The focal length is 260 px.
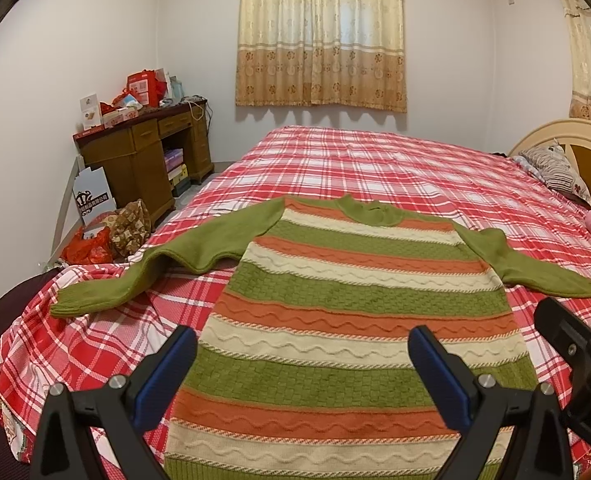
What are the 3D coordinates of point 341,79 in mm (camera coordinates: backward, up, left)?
(-1863, 1409, -387)

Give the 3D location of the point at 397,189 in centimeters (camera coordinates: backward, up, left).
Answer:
(-62.4, 13.8, -27.0)

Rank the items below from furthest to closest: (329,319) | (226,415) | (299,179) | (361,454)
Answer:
(299,179) > (329,319) > (226,415) > (361,454)

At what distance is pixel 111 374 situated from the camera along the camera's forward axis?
0.634ft

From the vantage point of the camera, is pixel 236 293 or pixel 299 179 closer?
pixel 236 293

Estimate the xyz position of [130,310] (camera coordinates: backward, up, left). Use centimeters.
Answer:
(-28.5, -9.4, 22.9)

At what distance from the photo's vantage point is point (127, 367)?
0.216 meters

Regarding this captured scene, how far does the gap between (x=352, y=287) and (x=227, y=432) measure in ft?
0.765

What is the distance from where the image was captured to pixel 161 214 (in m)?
1.658

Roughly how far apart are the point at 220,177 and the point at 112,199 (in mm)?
1316

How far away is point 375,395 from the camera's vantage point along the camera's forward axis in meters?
0.205

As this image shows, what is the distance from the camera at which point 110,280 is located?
31.0cm

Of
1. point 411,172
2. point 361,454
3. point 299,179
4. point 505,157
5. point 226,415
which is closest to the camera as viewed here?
point 361,454

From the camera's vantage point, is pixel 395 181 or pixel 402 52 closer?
pixel 395 181

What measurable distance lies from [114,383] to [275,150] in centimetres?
95.4

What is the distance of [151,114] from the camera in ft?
4.480

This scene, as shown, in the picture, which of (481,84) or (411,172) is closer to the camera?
(411,172)

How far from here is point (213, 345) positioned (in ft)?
0.815

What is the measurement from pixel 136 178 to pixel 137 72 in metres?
1.283

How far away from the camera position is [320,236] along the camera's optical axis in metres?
0.422

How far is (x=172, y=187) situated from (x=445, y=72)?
2670 millimetres

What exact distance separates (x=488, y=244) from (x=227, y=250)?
46.7 centimetres

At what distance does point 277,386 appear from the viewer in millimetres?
219
